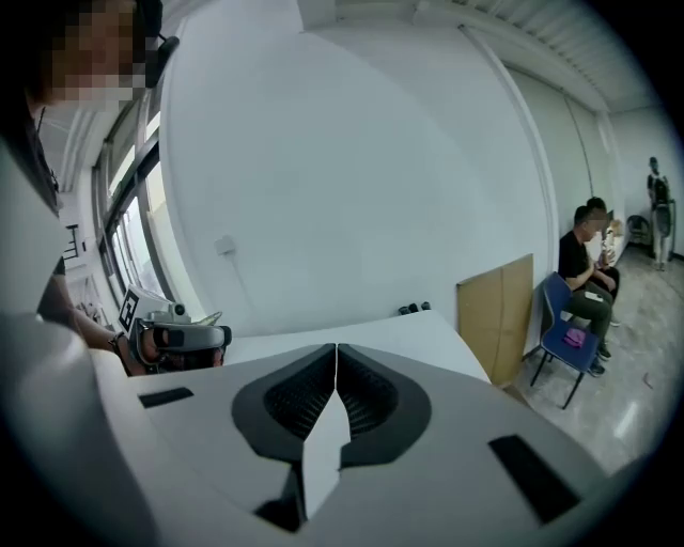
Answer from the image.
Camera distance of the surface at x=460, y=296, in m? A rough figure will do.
0.73 meters
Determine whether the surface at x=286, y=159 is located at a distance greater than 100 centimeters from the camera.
No
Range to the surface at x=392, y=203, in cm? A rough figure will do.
66 centimeters
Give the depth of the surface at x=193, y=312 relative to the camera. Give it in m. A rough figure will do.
1.33 meters
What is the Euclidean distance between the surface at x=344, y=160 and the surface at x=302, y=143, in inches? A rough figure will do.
8 inches
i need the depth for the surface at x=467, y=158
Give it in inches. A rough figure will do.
22 inches
